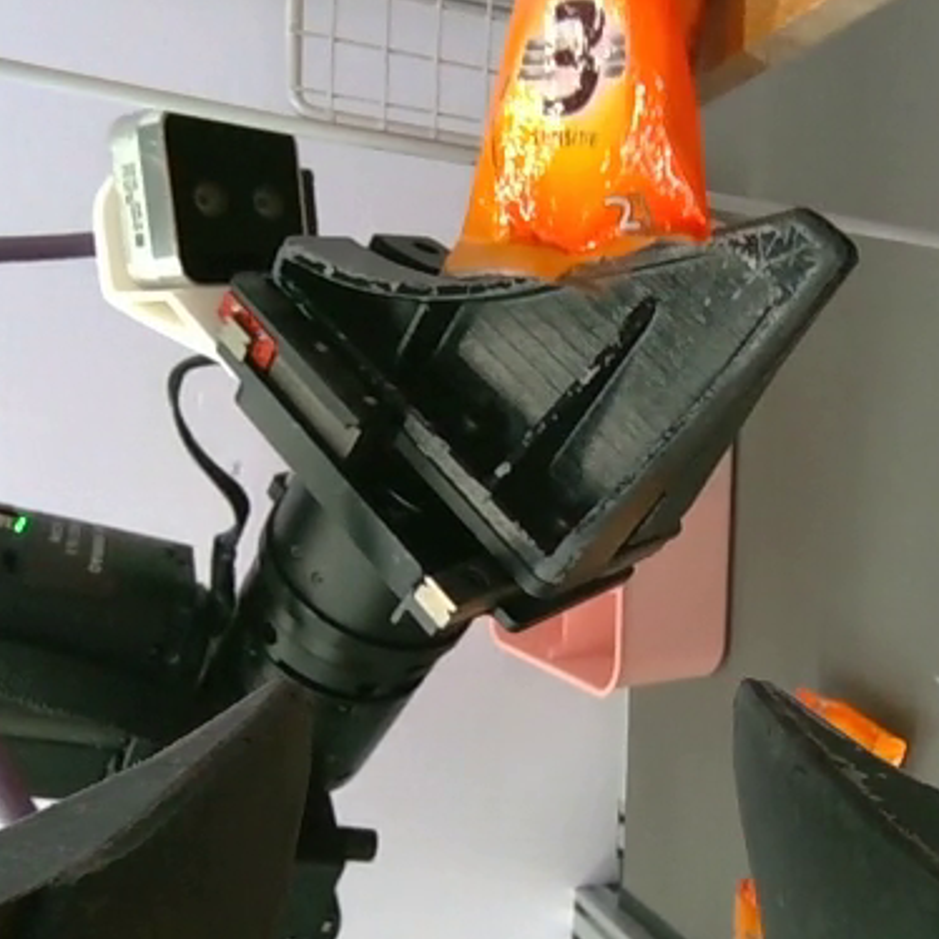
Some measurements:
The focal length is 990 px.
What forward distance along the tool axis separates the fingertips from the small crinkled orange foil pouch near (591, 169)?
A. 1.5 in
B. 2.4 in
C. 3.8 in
C. 3.8 in
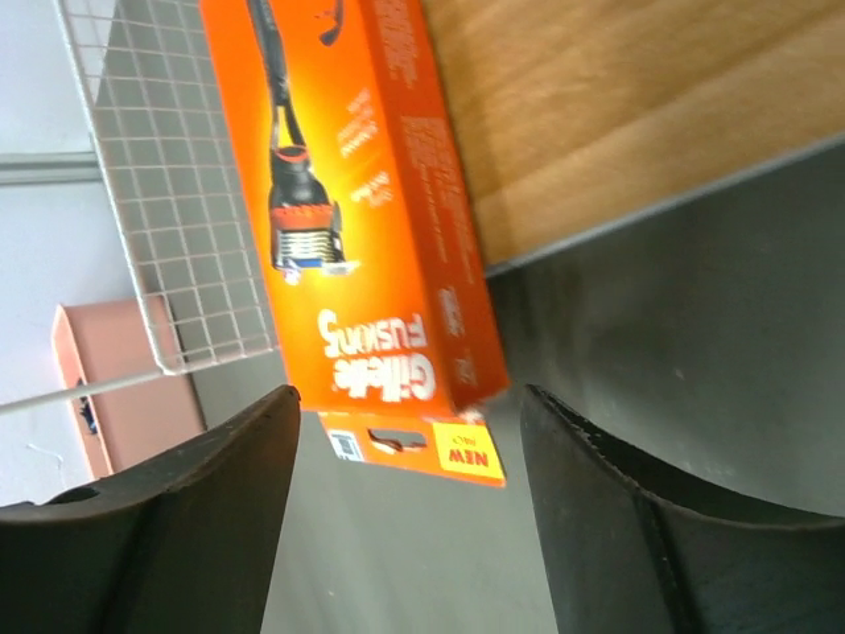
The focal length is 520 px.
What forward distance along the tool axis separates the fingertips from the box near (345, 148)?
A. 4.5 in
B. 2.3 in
B. 2.3 in
